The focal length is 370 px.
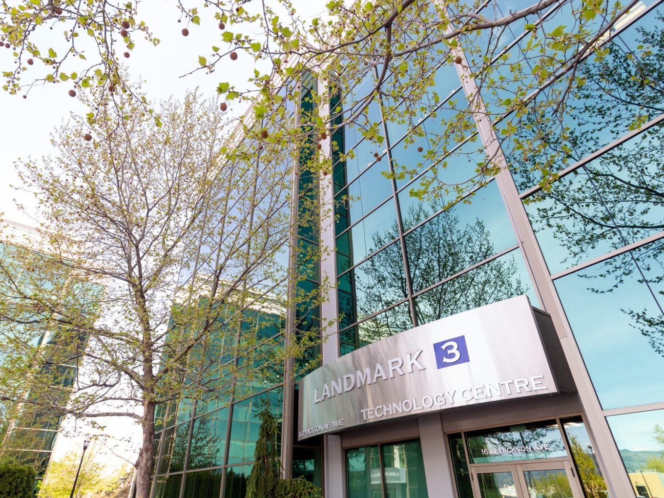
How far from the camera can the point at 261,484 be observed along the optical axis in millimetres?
8543

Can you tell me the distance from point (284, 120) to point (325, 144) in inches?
371

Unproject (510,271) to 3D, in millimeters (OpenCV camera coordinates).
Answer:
(3598, 455, 7765)

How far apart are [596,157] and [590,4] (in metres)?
4.10

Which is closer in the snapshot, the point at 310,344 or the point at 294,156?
the point at 294,156

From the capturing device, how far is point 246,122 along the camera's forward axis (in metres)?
17.3

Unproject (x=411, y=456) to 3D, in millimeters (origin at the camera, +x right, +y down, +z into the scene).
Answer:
(1770, 4723, 8597)

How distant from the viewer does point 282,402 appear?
35.1 feet

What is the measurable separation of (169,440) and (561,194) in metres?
17.2

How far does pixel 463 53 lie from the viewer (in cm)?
989

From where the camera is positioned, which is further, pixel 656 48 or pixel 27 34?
pixel 656 48

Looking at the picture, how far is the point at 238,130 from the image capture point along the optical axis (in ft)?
44.0

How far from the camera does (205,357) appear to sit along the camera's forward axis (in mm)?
11781

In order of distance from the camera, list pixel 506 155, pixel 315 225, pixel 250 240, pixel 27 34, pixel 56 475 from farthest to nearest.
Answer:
pixel 56 475
pixel 315 225
pixel 250 240
pixel 506 155
pixel 27 34

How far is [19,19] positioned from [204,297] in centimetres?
713

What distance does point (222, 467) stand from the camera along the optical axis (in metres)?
11.4

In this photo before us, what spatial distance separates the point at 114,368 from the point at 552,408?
30.5ft

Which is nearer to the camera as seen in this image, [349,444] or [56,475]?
[349,444]

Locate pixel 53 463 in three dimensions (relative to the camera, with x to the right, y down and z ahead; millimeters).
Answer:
(-21932, 16846, 27681)

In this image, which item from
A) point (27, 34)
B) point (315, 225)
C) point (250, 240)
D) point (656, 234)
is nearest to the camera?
point (27, 34)

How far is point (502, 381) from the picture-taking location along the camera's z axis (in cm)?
625

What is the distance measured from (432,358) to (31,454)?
27957 mm

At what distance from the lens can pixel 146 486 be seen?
311 inches
